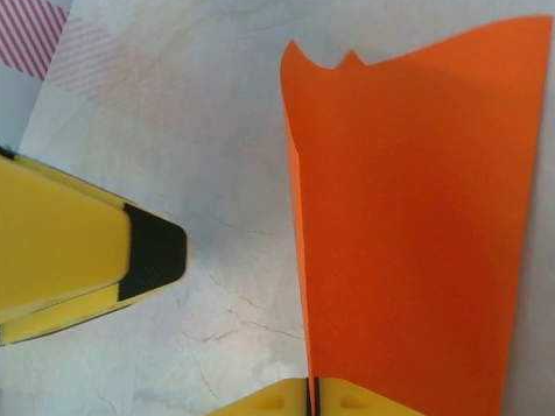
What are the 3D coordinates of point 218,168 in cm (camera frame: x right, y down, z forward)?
(-2.6, -1.8, 21.0)

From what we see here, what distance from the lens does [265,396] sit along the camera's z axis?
0.079 m

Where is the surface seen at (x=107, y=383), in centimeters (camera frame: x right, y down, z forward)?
(-8.7, 9.0, 23.5)

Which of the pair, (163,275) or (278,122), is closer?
(163,275)

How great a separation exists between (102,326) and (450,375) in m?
0.209

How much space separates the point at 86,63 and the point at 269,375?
1.188ft

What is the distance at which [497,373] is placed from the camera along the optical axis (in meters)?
0.098

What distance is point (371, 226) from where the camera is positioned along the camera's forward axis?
5.15 inches

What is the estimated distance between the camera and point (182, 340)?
0.196 metres

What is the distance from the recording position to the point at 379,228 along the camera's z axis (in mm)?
129

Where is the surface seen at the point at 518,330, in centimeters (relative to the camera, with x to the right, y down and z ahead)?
(5.4, 2.8, 9.8)

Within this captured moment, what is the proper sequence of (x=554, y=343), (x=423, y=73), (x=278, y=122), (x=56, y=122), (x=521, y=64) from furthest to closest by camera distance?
(x=56, y=122) > (x=278, y=122) > (x=423, y=73) > (x=521, y=64) > (x=554, y=343)

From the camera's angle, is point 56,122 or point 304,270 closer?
point 304,270

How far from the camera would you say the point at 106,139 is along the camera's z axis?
33.0 centimetres

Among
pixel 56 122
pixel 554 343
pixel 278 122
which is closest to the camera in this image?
pixel 554 343

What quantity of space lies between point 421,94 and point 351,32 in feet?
0.161

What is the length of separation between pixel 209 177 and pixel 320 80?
75 mm

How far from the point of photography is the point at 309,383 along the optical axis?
0.275 feet

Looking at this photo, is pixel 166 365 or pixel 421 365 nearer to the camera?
pixel 421 365

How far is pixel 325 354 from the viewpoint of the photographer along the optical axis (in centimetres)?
12.6

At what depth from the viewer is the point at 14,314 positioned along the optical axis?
8.8cm

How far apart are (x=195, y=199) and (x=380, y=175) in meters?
0.109

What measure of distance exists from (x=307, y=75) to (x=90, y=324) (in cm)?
19.4
